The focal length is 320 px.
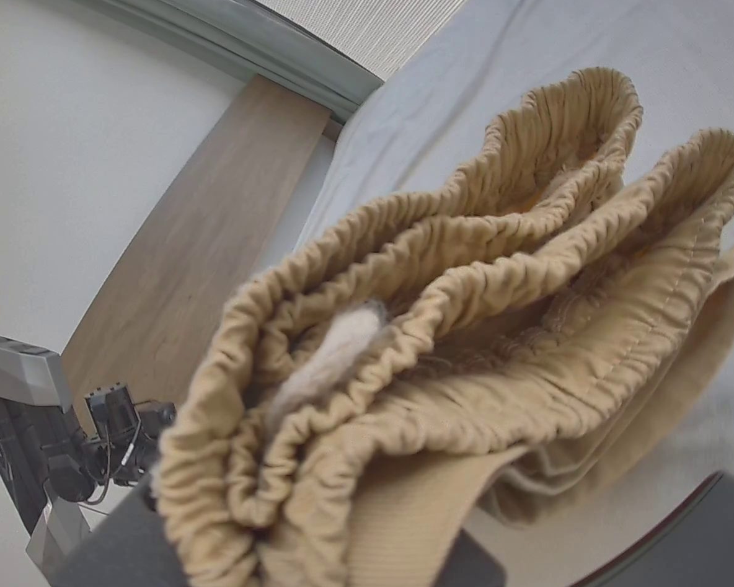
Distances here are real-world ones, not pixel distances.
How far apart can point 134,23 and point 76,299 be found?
4.183 ft

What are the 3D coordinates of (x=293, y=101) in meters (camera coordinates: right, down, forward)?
(-0.283, -0.813, 1.191)

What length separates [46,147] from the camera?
2.194 ft

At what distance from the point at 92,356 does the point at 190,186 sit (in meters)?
0.634

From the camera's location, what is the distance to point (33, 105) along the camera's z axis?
62.8cm

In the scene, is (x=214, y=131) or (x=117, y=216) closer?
(x=117, y=216)

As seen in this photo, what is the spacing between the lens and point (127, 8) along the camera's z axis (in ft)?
2.514

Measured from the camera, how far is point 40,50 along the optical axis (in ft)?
2.035

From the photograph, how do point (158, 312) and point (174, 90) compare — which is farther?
point (174, 90)

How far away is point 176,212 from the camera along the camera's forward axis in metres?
0.891

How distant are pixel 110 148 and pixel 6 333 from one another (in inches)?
28.63

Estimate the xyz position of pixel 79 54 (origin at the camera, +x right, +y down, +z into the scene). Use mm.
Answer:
(-1150, -971, 727)

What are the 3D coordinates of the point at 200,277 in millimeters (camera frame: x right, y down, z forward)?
(-508, -37, 904)

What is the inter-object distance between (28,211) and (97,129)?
40.3 cm

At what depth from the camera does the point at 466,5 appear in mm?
703

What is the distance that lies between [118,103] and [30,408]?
1.187 m

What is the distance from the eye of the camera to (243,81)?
44.91 inches

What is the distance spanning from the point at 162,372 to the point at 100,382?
0.183 metres

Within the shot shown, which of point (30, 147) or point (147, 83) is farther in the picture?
point (147, 83)

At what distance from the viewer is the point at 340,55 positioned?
1.030 metres

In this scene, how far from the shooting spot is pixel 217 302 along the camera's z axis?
91.9 centimetres
